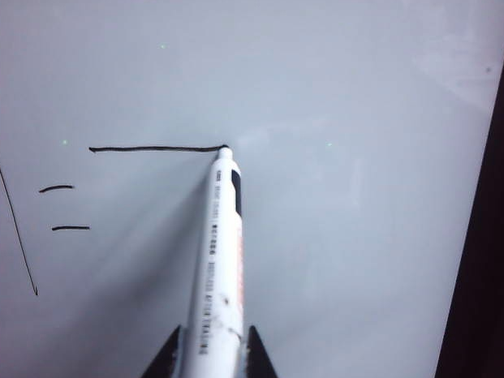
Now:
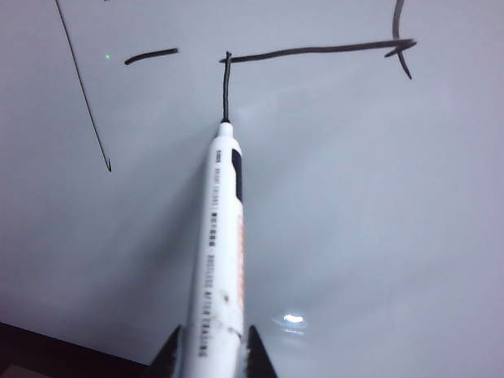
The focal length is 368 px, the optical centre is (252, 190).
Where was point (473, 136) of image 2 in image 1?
[278, 306]
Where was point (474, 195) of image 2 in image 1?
[286, 342]
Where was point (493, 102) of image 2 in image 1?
[284, 288]
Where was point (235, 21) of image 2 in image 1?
[124, 221]
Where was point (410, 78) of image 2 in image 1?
hidden
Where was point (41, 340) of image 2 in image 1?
out of view
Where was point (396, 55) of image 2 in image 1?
hidden
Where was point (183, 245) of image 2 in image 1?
[90, 359]
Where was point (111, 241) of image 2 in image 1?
[31, 350]
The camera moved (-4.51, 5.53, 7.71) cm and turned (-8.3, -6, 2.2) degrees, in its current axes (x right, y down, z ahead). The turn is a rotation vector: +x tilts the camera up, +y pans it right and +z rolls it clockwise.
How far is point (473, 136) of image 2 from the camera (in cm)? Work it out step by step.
Same point in image 1: (278, 306)
Lens distortion: small
With the camera's turn undone = (278, 306) rotated by (8.3, 6, -2.2) degrees = (319, 249)
Parallax in x = 319 − 473 = -154 px
Pixels from centre = 319 − 252 = 67 px
Depth = (focal length × move right − pixels from centre × move ahead) ÷ parallax = (368 × (-4.51) − 67 × 7.71) ÷ (-154) = (-1659.68 − 516.57) ÷ (-154) = -2176.25 ÷ (-154) = 14.1 cm
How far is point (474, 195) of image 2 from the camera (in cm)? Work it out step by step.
Same point in image 1: (286, 342)
Lens distortion: small
With the camera's turn undone = (286, 342) rotated by (8.3, 6, -2.2) degrees = (328, 282)
Parallax in x = 328 − 474 = -146 px
Pixels from centre = 328 − 252 = 76 px
Depth = (focal length × move right − pixels from centre × move ahead) ÷ parallax = (368 × (-4.51) − 76 × 7.71) ÷ (-146) = (-1659.68 − 585.96) ÷ (-146) = -2245.64 ÷ (-146) = 15.4 cm
